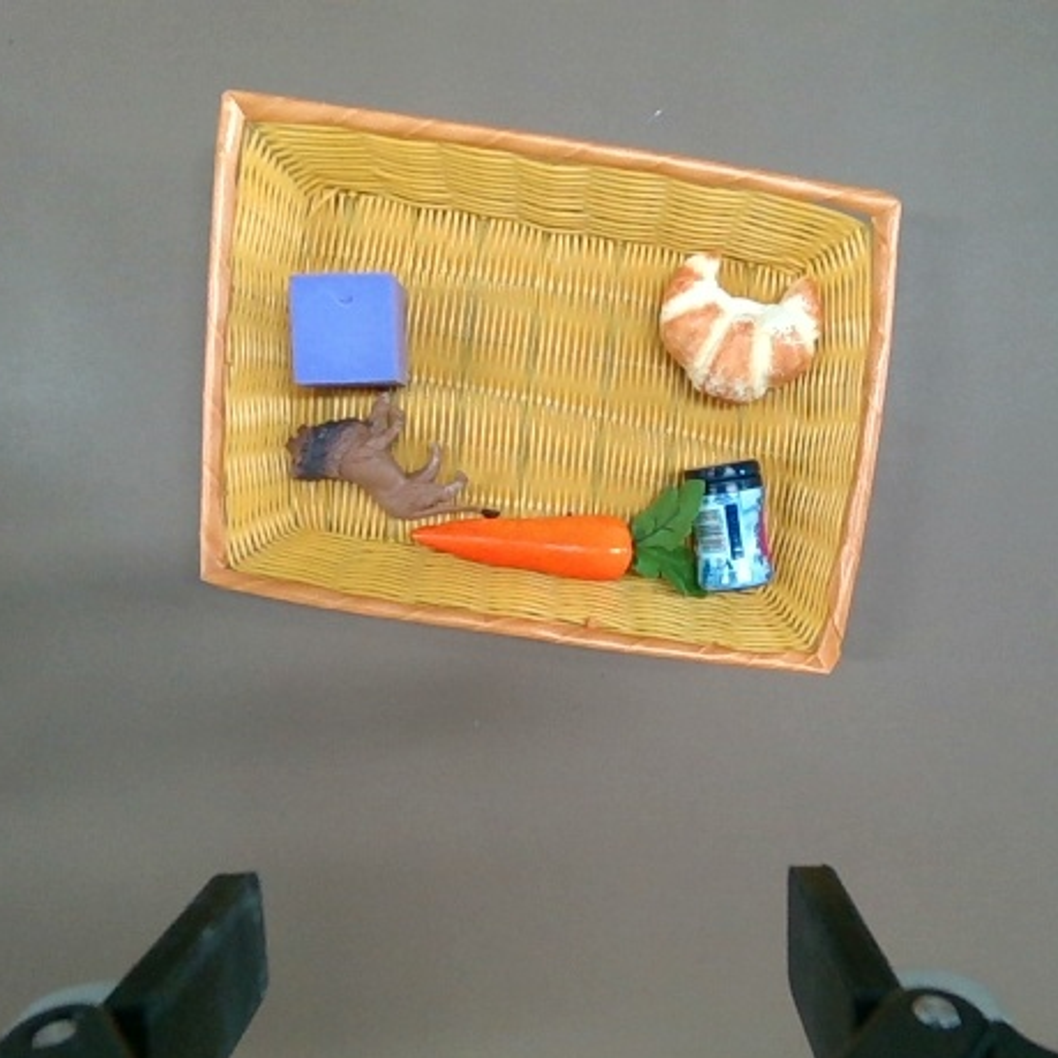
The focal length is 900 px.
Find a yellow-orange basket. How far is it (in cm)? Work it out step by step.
Location: (563, 157)
Edge pixels: (205, 339), (878, 436)
Size in the image = sqrt((878 - 205)^2 + (436 - 339)^2) = 680 px
Physical size: about 39.7 cm
Distance = focal length * physical size / size in the image = 900 * 39.7 / 680 = 52.5 cm
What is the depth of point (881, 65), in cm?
56.4
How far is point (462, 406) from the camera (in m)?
0.59
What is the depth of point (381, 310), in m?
0.52
